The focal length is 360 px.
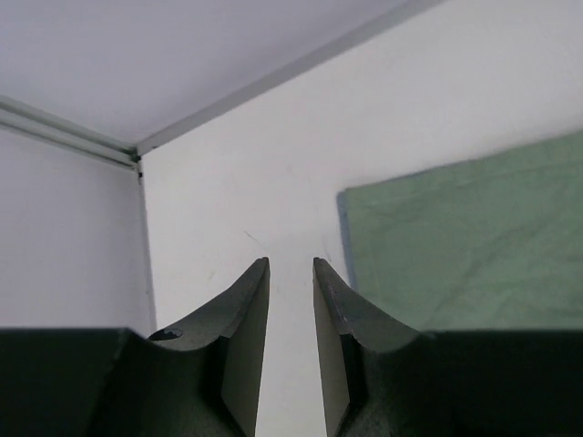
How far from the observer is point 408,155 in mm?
360

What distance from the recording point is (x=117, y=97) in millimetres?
466

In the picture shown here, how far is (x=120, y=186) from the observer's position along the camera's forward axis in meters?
0.573

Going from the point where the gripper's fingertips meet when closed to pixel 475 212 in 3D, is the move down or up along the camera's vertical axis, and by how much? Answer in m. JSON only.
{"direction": "up", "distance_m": 0.028}

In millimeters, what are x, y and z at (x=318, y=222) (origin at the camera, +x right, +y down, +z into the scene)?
(27, -2, 395)

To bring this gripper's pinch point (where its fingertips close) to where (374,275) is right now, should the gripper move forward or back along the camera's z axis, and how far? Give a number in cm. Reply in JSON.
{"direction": "forward", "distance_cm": 20.2}

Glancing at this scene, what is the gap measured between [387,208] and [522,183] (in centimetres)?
11.7

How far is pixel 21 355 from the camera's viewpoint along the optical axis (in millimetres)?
32

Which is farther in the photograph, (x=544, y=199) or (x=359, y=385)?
(x=544, y=199)

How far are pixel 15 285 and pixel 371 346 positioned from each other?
1.579 feet

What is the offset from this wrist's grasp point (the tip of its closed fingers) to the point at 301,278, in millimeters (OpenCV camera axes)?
(10, 42, 245)

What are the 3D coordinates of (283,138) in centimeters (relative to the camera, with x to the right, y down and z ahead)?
(-1.2, -10.3, 43.3)

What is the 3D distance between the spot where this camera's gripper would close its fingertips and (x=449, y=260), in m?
0.225

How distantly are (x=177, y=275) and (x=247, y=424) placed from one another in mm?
414

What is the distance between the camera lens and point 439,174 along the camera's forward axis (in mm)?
337

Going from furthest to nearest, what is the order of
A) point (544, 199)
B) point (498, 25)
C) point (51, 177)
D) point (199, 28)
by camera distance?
point (51, 177)
point (199, 28)
point (498, 25)
point (544, 199)

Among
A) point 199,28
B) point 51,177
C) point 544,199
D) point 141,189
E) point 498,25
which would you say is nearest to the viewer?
point 544,199

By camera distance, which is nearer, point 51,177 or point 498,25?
point 498,25

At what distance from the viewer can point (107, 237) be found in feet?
1.728

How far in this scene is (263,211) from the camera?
430mm

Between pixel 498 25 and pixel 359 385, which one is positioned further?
pixel 498 25

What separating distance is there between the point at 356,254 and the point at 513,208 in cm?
14.5

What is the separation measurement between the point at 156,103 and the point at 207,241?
8.19 inches

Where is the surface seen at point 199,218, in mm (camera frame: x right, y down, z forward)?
(-126, -7, 477)

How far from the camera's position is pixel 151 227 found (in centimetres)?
51.7

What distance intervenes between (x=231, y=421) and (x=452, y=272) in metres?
0.294

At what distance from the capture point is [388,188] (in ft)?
1.173
